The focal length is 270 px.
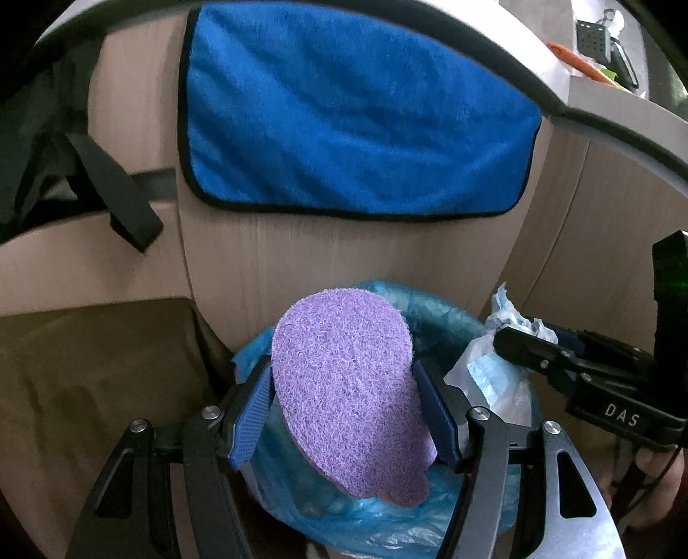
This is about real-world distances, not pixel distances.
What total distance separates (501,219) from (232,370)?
370 millimetres

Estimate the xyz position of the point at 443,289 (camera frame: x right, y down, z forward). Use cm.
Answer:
(13.0, -0.2, 33.3)

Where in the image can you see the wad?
(495, 369)

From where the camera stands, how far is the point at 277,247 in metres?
0.220

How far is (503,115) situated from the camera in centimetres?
18.8

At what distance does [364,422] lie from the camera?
0.321 feet

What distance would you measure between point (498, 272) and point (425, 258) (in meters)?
0.160

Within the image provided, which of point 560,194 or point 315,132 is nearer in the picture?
point 315,132

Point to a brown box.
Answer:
(99,357)

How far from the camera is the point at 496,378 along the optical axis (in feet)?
0.420

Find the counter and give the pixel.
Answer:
(610, 102)

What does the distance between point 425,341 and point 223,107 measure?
275 mm

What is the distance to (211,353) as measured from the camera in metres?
0.234

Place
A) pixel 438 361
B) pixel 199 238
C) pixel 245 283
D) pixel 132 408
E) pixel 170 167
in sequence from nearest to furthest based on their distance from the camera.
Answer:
pixel 132 408, pixel 170 167, pixel 199 238, pixel 245 283, pixel 438 361

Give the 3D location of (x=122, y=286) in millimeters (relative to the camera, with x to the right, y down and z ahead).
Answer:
(-211, -4, 185)

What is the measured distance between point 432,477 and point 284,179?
224mm

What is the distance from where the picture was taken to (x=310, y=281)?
0.832 feet

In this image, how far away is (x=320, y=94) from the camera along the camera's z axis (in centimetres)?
14.3

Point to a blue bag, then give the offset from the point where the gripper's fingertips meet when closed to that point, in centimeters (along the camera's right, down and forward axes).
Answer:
(438, 317), offset (9.7, -0.7, 13.1)

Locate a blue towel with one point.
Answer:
(352, 112)

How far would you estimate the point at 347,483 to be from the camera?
8.5 cm

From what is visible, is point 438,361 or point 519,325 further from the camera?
point 438,361
